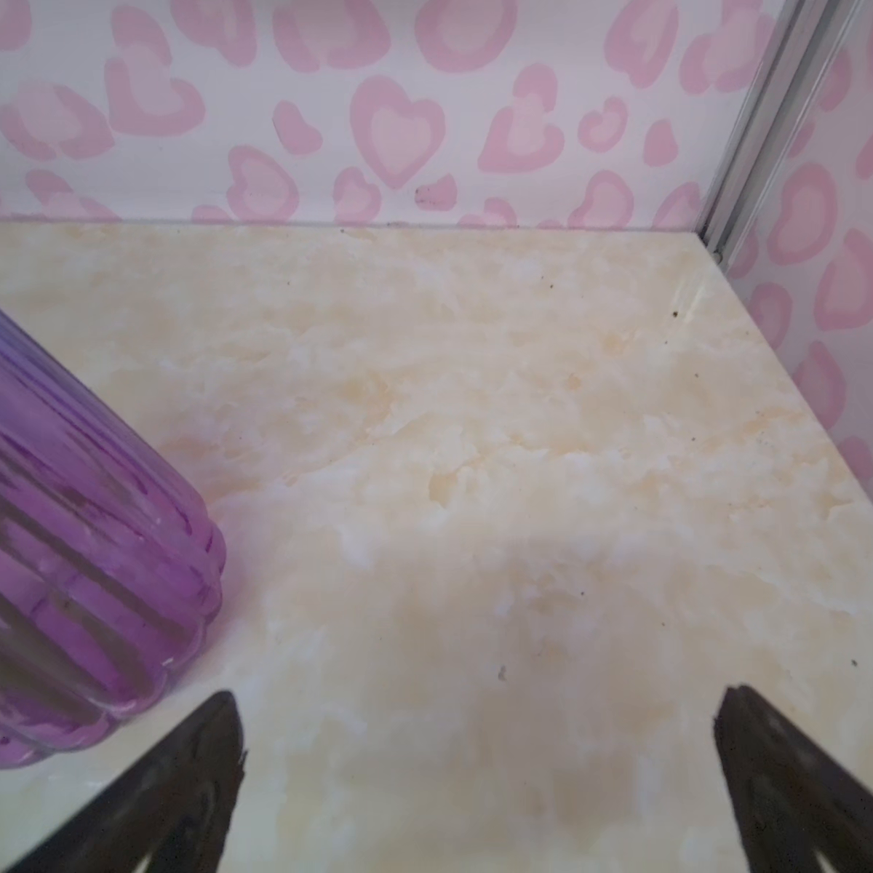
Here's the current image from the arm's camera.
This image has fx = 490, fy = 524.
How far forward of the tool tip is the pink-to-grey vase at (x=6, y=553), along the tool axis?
3.6 centimeters
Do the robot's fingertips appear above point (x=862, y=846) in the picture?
yes
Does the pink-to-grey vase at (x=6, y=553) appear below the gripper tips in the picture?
no
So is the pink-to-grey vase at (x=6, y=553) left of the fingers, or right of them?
left
